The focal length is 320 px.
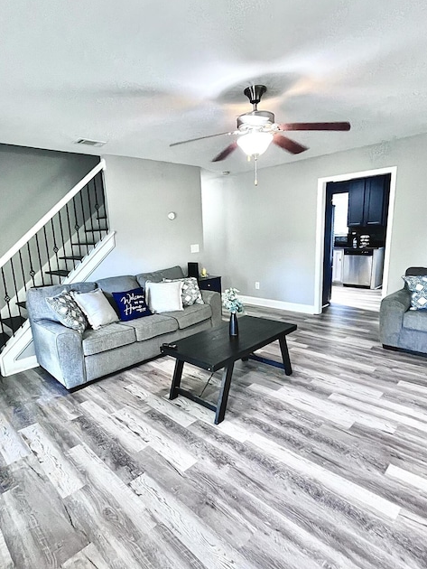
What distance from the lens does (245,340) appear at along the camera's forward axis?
2.93 metres

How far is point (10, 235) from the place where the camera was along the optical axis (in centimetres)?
441

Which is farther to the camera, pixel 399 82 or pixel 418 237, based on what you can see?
pixel 418 237

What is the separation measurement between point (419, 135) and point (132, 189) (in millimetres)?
3693

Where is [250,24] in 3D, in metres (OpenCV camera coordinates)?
(0.18, -1.32, 1.75)

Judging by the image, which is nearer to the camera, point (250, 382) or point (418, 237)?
point (250, 382)

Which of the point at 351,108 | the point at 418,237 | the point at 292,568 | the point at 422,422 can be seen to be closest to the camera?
the point at 292,568

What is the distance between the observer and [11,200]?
173 inches

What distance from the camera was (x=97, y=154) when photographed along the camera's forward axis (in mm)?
4139

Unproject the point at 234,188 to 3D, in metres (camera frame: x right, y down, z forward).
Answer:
(0.37, -1.79, 6.27)

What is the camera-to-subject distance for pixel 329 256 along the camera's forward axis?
5800mm

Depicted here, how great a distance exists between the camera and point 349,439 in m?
2.29

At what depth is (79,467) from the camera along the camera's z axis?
2.02 meters

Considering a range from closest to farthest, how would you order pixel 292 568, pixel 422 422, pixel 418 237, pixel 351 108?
1. pixel 292 568
2. pixel 422 422
3. pixel 351 108
4. pixel 418 237

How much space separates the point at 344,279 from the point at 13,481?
7.34 m

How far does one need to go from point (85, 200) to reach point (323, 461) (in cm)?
490

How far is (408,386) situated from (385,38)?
2.69 metres

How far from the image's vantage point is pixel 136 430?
240 centimetres

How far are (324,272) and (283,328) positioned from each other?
9.12 feet

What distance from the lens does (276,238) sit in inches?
229

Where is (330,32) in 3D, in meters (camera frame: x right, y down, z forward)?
(0.63, -1.35, 1.87)

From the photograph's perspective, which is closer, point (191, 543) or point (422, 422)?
point (191, 543)

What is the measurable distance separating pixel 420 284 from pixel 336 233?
4.82m
